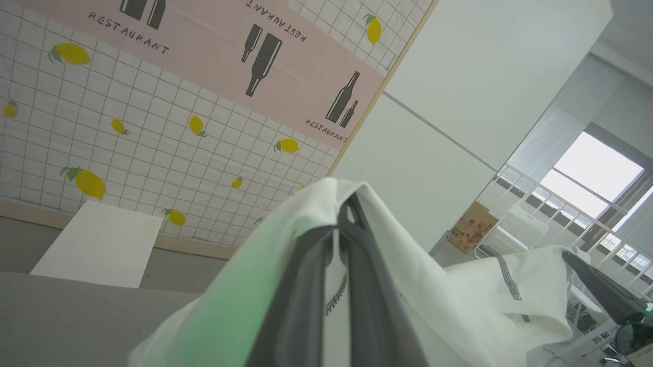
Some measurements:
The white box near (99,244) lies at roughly 64 cm from the camera.
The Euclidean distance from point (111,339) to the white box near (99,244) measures 45 cm.
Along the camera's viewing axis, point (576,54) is 134 cm out.
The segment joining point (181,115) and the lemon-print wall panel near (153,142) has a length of 12 cm.
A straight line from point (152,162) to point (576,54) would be 215 cm long.
